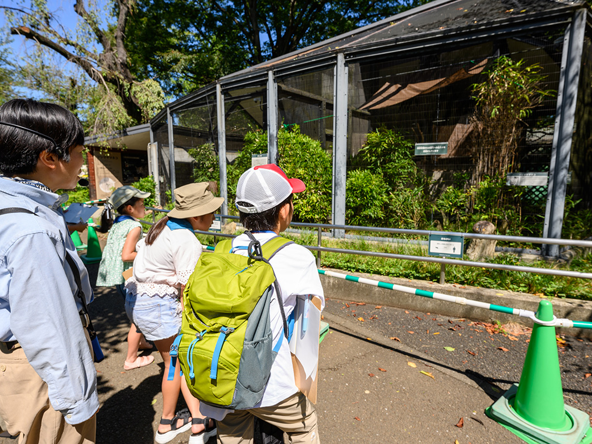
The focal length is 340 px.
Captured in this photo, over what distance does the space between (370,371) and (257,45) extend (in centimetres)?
2230

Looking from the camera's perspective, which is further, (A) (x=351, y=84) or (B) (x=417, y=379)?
(A) (x=351, y=84)

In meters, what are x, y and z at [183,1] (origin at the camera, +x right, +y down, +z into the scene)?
(-6.97, -13.67, 21.29)

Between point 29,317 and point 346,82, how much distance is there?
23.0 ft

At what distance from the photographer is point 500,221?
247 inches

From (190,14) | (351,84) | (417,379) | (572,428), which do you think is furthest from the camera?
(190,14)

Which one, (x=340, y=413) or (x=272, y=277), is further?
(x=340, y=413)

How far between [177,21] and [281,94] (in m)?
18.2

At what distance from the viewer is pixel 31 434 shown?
1.48 meters

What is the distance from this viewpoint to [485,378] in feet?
11.0

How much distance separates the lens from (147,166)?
21.9 m

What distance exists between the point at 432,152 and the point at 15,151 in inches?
261

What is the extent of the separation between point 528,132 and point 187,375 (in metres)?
6.91

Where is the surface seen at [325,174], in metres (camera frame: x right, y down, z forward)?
(0.66, -1.06, 7.74)

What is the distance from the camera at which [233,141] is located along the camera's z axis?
941 centimetres

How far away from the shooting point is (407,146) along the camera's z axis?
7063 mm

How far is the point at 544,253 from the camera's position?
18.3ft

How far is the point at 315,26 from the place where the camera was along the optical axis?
22037mm

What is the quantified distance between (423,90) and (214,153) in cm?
604

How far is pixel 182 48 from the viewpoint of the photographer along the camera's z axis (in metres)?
22.8

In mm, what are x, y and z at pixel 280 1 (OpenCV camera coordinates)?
(-969, -13432, 20889)

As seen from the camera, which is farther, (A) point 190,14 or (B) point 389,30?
(A) point 190,14

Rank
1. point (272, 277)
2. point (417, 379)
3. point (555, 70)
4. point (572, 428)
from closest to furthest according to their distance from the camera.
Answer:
1. point (272, 277)
2. point (572, 428)
3. point (417, 379)
4. point (555, 70)
